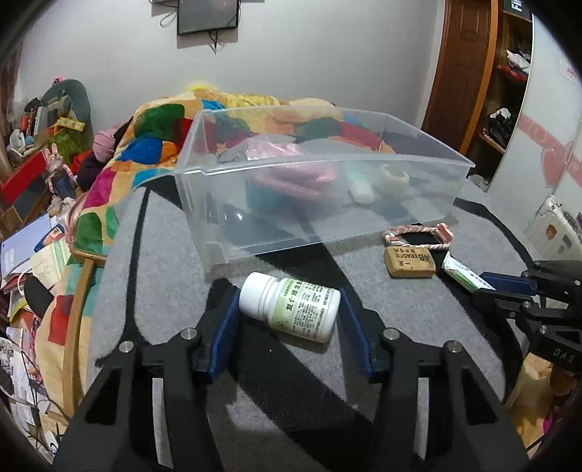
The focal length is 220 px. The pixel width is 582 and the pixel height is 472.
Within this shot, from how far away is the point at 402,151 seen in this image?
26.4cm

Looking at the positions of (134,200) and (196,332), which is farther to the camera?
(134,200)

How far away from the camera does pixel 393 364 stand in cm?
6.1

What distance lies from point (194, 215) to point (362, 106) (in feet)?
7.032

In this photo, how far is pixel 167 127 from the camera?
20.22 inches

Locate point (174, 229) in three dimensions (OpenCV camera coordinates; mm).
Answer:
(-100, -5, 173)

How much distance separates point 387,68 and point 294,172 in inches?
87.31

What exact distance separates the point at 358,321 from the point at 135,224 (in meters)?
0.201

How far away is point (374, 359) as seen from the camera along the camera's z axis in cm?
6.7

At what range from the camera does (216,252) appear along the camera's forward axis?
0.467 feet

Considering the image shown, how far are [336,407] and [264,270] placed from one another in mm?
99

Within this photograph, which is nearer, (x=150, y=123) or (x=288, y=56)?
(x=150, y=123)

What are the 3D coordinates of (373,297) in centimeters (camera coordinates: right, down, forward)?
(5.5, 4.2, 13.8)

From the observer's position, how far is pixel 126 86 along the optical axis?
974 mm

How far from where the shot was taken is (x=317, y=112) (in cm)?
24.3

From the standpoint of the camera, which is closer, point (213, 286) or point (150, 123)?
point (213, 286)

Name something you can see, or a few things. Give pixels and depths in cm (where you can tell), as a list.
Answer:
- colourful blanket (152, 145): 48.8 cm
- wooden door (462, 65)
- white pill bottle (291, 307): 10.3 cm
- clear plastic bin (320, 203)

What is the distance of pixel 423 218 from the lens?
0.196m
